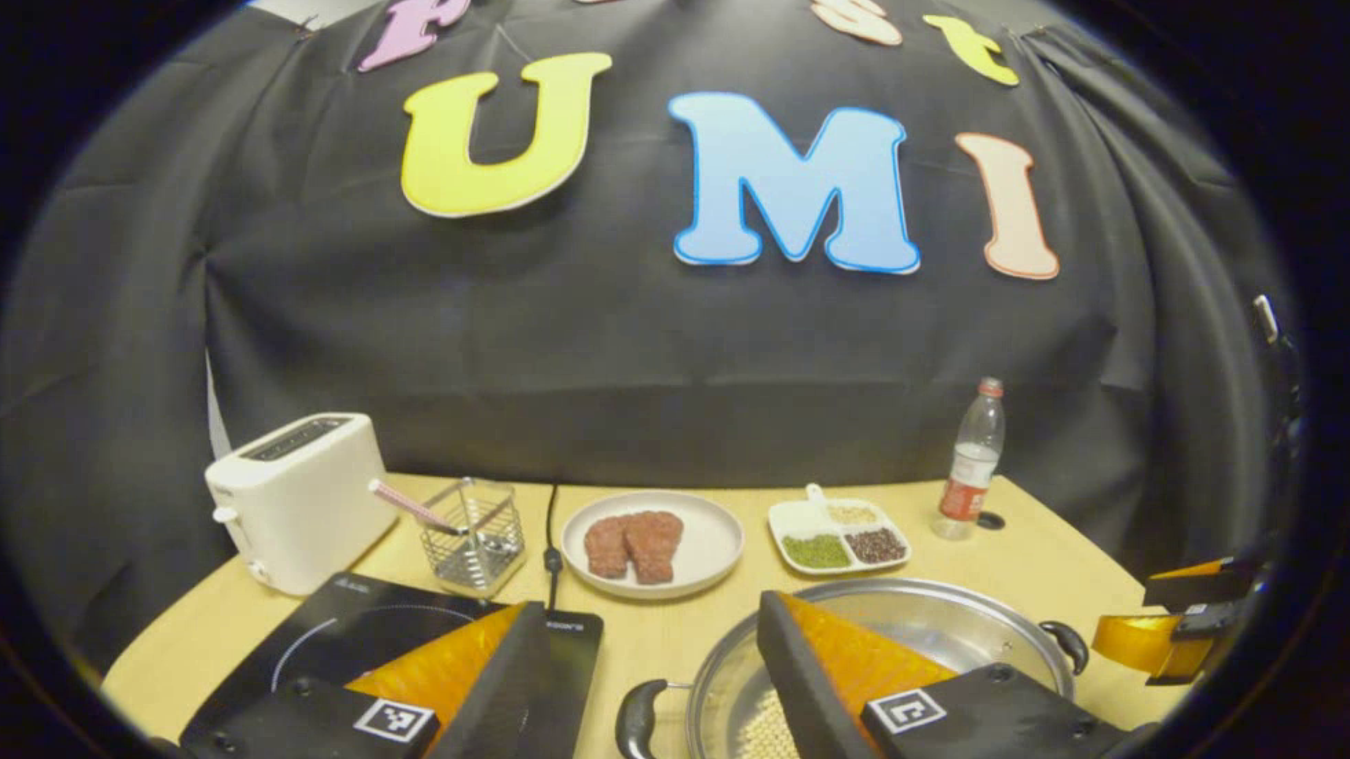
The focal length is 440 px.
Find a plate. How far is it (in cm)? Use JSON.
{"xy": [709, 549], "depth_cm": 48.3}
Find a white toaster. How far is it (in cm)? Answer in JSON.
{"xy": [299, 512], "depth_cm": 35.1}
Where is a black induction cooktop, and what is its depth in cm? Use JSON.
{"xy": [366, 618], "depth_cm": 28.9}
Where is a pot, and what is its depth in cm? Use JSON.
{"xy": [941, 618], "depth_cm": 27.3}
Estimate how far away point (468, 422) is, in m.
0.644
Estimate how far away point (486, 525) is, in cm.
42.7
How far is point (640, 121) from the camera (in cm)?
50.0
